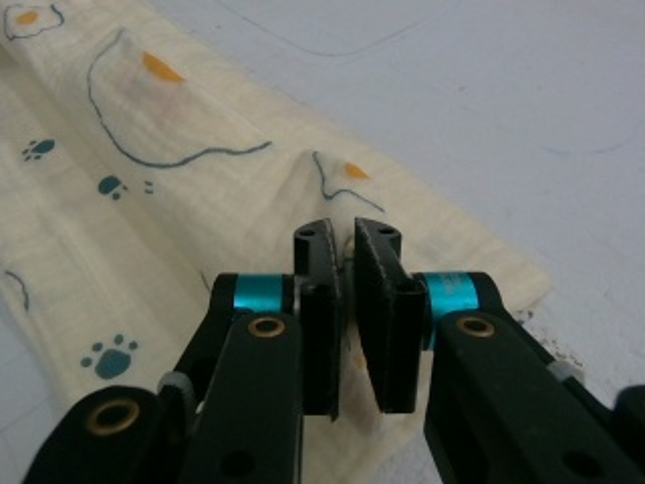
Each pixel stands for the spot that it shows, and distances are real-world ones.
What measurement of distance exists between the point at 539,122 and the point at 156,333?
0.641ft

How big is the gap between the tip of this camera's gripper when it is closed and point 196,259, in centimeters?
5.4

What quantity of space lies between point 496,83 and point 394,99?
57 millimetres

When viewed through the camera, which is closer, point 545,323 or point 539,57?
point 545,323

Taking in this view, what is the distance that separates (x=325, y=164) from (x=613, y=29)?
248mm

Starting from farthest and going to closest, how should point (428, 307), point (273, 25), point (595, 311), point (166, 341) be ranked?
point (273, 25) > point (595, 311) > point (166, 341) > point (428, 307)

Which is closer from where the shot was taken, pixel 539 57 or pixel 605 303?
pixel 605 303

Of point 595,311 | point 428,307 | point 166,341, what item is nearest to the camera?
point 428,307

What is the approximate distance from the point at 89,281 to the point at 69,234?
0.078ft

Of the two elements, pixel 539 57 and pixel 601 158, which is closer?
pixel 601 158

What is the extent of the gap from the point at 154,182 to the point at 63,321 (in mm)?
56

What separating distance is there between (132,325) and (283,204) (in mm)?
63

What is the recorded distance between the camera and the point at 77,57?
0.178 metres

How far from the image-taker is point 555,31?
0.269 meters

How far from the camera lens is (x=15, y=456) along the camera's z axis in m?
0.116

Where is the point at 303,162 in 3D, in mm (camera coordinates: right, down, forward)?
(-6, -24, 130)

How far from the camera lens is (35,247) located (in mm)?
158

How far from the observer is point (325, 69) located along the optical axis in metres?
0.237

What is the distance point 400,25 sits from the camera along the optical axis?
0.879ft

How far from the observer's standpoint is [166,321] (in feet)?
0.444

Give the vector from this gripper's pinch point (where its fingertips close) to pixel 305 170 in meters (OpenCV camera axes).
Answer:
(-0.008, -0.027, 0.016)

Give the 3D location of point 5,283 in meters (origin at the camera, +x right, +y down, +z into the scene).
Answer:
(-0.113, 0.015, 0.149)

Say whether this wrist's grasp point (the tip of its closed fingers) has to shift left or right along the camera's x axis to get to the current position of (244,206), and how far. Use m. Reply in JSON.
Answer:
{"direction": "left", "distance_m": 0.024}

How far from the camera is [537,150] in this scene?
0.663 feet

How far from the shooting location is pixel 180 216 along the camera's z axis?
136 millimetres

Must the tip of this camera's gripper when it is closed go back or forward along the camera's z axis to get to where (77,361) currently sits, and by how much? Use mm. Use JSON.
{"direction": "forward", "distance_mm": 19}

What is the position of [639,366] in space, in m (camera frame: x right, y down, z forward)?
(0.099, 0.039, 0.142)
